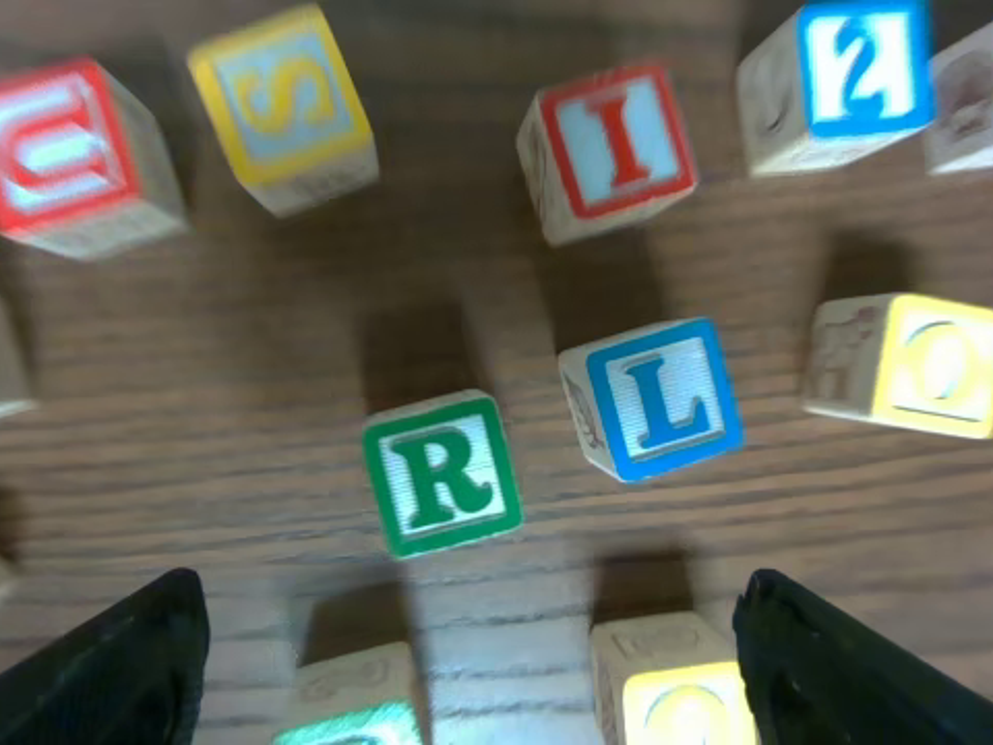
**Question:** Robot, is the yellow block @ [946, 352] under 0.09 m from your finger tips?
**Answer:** No.

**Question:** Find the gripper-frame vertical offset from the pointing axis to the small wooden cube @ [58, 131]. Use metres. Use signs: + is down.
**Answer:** -0.057

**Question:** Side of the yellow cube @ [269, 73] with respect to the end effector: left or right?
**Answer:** left

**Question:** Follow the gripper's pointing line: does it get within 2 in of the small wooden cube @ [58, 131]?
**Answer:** No.

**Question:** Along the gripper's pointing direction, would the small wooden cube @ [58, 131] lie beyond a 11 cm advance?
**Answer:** No.

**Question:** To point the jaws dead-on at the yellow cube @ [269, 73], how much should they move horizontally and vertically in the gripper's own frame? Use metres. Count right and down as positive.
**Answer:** (-0.040, -0.067)

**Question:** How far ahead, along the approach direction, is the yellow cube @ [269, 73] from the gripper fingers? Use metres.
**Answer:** 0.081

